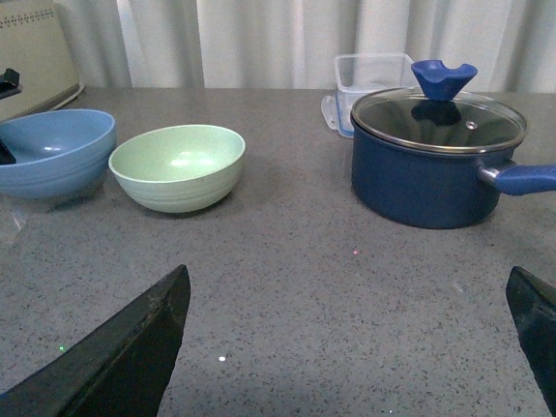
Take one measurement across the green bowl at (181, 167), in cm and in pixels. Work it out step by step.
Physical size ≈ 12.4 cm
Edge pixels: (110, 168), (242, 168)
Size in the image = 242 - 110 = 132 px
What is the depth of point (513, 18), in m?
0.70
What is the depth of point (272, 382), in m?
0.24
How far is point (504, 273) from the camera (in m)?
0.32
